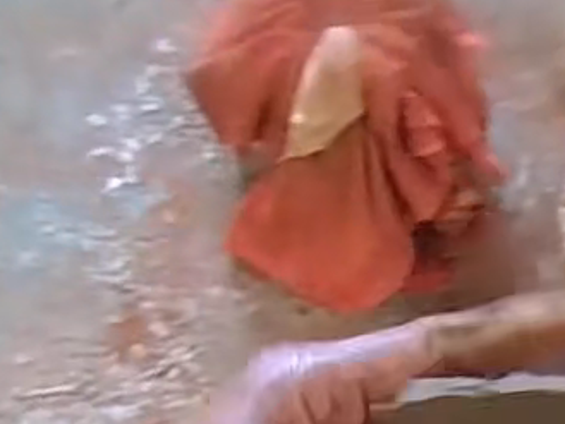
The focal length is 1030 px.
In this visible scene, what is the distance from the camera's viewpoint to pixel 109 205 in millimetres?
623

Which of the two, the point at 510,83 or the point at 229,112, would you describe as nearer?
the point at 229,112

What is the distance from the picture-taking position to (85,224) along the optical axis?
2.025 ft

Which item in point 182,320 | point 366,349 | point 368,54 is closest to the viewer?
point 366,349

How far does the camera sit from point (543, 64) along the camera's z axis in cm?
68.1

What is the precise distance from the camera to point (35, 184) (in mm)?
633

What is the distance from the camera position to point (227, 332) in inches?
22.90

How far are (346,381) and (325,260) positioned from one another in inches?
11.02

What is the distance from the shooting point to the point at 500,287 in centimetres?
59.7

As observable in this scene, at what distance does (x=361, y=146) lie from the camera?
1.734 ft

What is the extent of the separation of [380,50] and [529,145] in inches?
6.59

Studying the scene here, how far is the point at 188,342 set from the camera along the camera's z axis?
57.7cm

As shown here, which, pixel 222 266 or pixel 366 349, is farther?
pixel 222 266

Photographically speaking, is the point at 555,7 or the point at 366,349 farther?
the point at 555,7

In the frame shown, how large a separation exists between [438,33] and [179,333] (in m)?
0.22

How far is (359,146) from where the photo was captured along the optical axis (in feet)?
1.73

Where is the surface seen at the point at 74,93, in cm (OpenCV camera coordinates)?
(-13.0, -7.4, 66.3)

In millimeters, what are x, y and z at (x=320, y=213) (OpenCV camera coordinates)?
(20, 1, 542)

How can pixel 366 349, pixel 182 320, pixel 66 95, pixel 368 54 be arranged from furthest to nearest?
pixel 66 95 → pixel 182 320 → pixel 368 54 → pixel 366 349

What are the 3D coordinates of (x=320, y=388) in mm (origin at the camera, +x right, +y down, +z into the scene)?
(10, 47, 269)

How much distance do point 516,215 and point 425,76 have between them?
12.8 centimetres

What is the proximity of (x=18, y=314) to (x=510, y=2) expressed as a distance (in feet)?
1.27

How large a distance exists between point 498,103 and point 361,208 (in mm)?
178
